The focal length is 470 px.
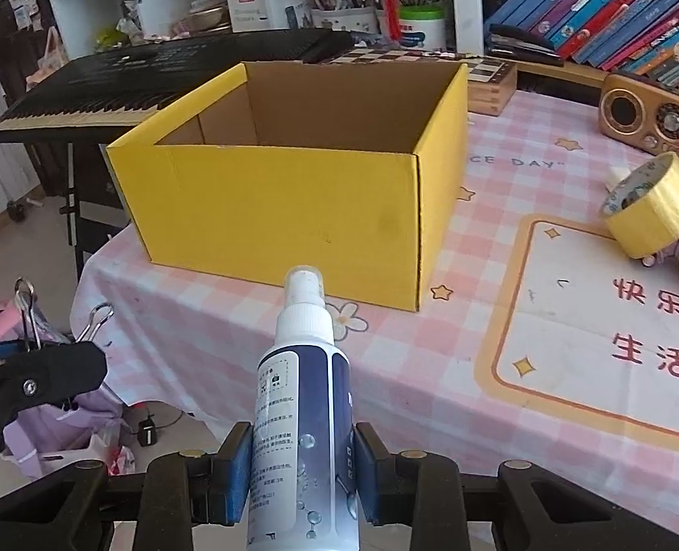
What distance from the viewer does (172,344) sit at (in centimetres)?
41.9

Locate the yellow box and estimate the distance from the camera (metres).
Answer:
[298,196], 0.294 metres

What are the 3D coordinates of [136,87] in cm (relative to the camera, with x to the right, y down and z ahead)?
(-38.5, -37.7, 81.9)

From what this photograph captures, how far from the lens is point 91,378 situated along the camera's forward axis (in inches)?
6.09

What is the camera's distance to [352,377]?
0.30 meters

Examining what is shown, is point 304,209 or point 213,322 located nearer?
point 304,209

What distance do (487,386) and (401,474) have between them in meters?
0.20

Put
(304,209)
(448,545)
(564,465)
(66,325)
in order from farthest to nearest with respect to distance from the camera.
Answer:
1. (66,325)
2. (304,209)
3. (564,465)
4. (448,545)

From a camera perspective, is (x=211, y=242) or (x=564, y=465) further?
(x=211, y=242)

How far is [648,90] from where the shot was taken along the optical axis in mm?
462

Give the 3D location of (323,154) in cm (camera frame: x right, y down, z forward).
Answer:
(-0.8, -7.0, 26.8)

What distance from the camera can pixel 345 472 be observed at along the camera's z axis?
0.381ft

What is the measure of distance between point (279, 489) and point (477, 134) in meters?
0.53

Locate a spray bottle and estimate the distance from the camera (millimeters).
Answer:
(302,439), 120 millimeters

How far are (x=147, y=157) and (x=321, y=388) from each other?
0.849ft

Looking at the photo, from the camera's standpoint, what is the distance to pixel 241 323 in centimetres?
33.5

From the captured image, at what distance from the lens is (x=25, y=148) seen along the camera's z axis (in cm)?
213.8

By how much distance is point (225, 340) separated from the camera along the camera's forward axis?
0.36 metres

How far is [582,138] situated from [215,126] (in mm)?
440
